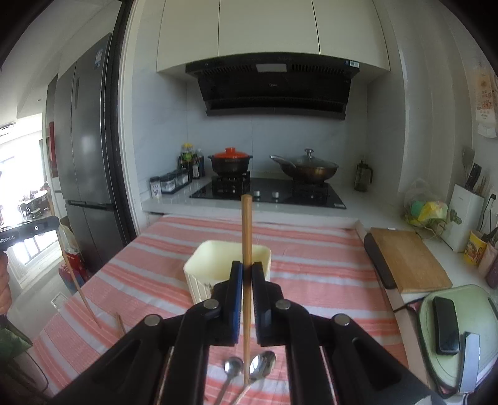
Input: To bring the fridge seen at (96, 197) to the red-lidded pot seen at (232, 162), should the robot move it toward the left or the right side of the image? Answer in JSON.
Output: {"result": "right"}
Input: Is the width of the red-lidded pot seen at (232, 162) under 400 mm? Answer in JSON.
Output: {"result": true}
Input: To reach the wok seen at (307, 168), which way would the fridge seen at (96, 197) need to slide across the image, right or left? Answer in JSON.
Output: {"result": "right"}
